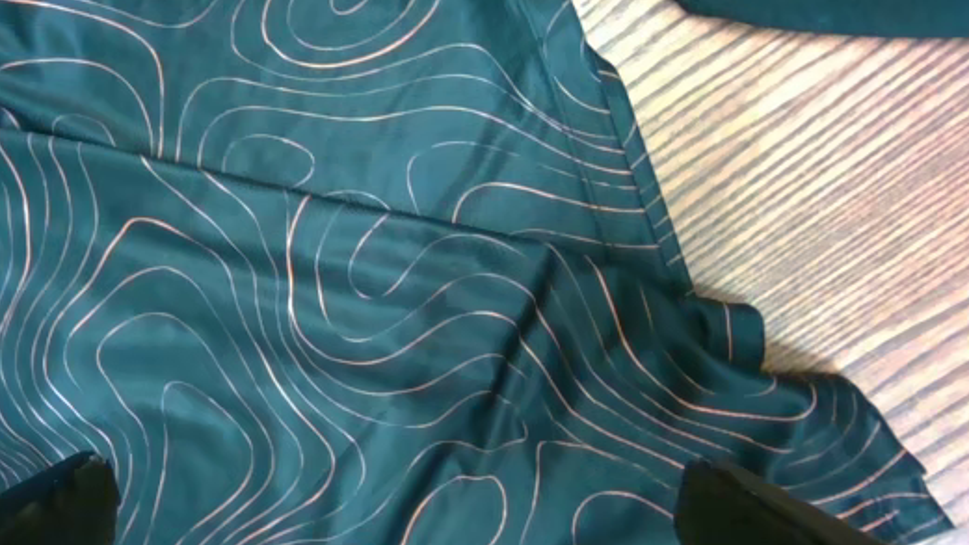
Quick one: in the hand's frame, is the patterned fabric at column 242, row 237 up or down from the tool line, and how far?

Move 3.4 cm down.

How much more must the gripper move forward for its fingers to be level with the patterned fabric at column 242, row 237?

The patterned fabric at column 242, row 237: 19.1 cm.

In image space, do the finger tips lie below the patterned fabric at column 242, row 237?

Yes.

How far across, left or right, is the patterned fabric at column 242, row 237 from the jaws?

Close to 7.3 cm left.

